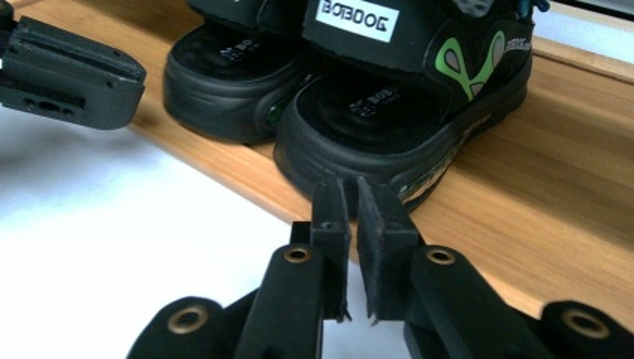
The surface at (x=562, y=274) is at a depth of 0.128 metres.
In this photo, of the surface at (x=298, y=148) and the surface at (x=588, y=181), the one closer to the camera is the surface at (x=298, y=148).
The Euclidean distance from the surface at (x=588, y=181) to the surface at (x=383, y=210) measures 0.144 metres.
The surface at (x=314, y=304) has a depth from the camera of 0.054 metres.
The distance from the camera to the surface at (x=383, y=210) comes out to 0.076 metres.
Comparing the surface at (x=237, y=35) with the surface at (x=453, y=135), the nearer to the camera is the surface at (x=453, y=135).
